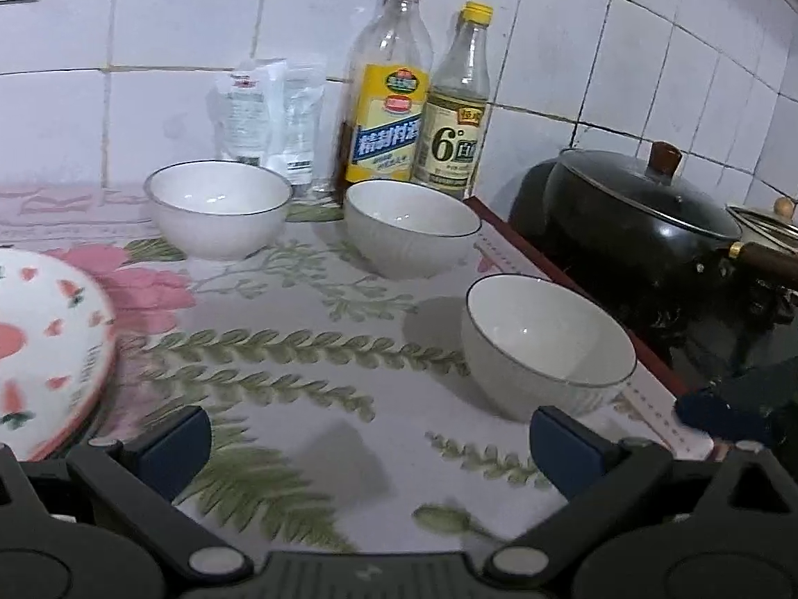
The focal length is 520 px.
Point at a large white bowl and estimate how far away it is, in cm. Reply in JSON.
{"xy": [199, 219], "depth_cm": 35.0}
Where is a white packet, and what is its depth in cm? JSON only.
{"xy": [249, 91], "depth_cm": 47.3}
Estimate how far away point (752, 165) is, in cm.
86.8
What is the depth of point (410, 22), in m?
0.47
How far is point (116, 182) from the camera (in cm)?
50.6
